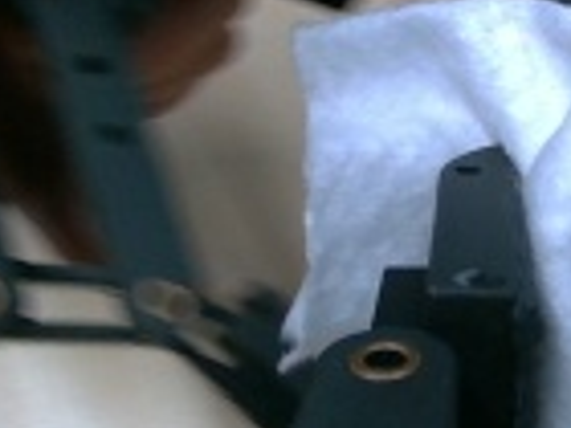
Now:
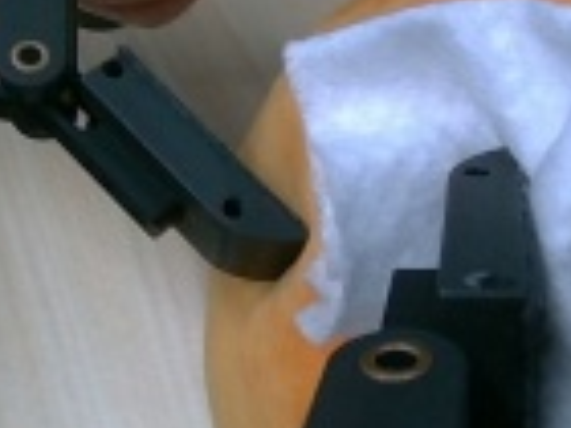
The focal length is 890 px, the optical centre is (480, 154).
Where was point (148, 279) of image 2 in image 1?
hidden
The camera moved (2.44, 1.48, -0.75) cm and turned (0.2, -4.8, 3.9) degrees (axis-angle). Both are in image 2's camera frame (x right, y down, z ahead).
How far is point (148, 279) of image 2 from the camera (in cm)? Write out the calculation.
Match in image 1: hidden, so can't triangulate
Depth by eye ≈ 23.1 cm
